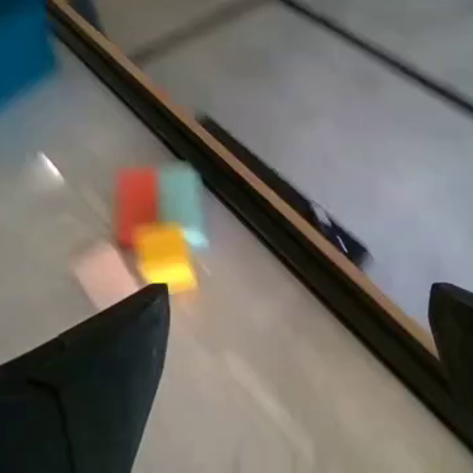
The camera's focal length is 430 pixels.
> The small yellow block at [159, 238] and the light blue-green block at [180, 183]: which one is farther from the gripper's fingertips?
light blue-green block
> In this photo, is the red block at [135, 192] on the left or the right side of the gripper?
left
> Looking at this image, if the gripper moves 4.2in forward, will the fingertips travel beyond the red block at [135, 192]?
No
